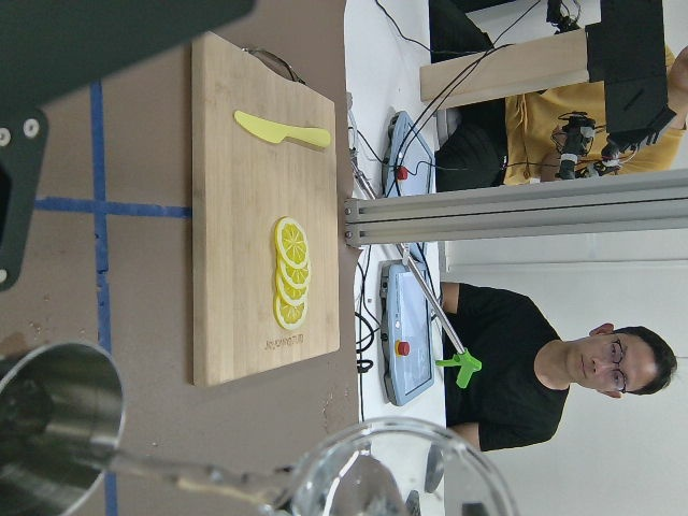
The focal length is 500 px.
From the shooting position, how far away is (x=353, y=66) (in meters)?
0.976

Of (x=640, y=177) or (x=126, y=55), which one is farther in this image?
(x=640, y=177)

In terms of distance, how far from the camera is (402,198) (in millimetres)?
660

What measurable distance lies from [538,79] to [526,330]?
0.708 metres

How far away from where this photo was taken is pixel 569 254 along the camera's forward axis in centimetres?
233.8

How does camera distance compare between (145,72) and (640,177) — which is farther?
(640,177)

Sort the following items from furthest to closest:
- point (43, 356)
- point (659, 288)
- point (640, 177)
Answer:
point (659, 288)
point (640, 177)
point (43, 356)

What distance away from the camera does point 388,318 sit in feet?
3.351

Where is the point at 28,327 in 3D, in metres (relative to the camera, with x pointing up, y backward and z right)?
(-0.047, -0.331, -0.211)

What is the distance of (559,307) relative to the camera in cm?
237.6

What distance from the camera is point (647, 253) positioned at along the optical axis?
218.9cm

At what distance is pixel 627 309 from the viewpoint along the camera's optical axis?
2.242 m

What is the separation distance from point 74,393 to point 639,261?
8.130 ft

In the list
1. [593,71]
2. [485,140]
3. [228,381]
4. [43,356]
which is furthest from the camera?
[485,140]

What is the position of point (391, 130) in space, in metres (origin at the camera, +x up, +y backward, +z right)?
(0.279, -1.102, 0.103)

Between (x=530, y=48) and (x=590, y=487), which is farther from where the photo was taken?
(x=590, y=487)

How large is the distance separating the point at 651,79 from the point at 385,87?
566mm

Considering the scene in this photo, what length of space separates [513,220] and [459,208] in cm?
6.7

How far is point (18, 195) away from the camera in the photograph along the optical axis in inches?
5.91

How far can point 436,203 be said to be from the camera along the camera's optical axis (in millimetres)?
633

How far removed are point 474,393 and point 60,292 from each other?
133.4 cm

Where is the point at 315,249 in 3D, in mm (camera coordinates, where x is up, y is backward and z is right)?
(8, -607, -36)

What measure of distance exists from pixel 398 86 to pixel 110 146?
0.896 m
